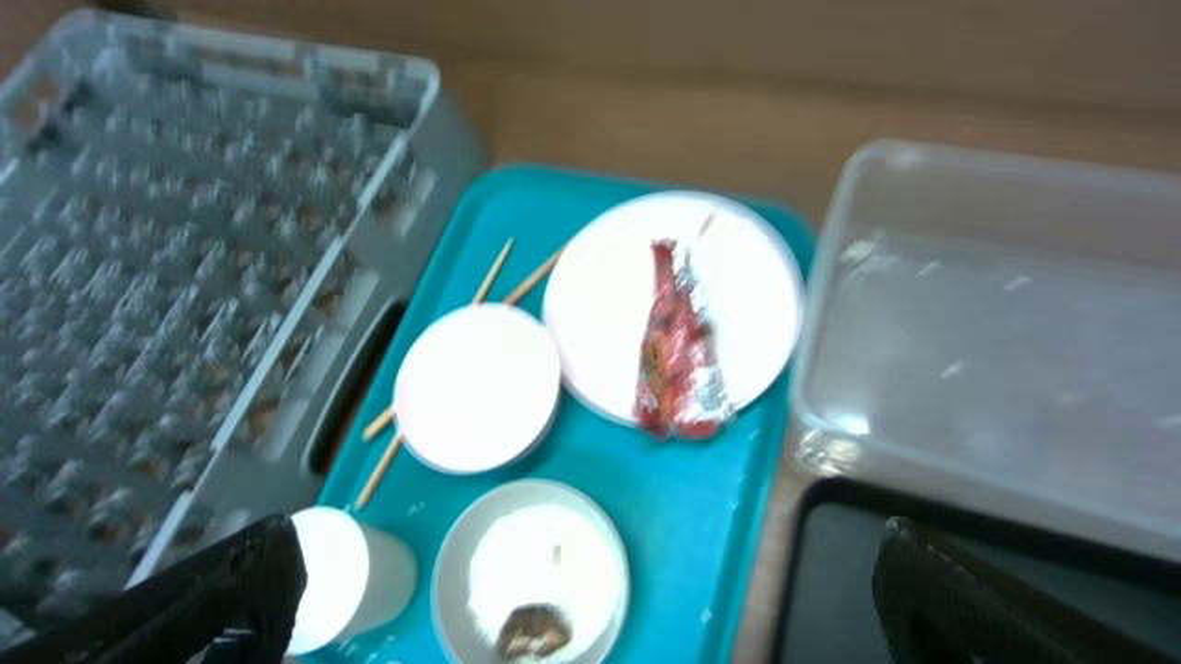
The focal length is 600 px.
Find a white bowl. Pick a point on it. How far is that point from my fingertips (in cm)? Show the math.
Where the fingertips would meet: at (583, 549), depth ≈ 9.5 cm
White bowl: at (477, 386), depth ≈ 42.4 cm
Forward = object depth − fingertip depth = 42.4 − 9.5 = 32.9 cm
Right of the fingertips ≈ -7.6 cm
Down from the fingertips ≈ 0.6 cm
Distance = √(forward² + right² + down²) = √(32.9² + (-7.6)² + 0.6²) = 33.8 cm
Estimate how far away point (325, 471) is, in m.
0.46
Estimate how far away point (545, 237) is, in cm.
50.6
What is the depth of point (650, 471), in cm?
40.8
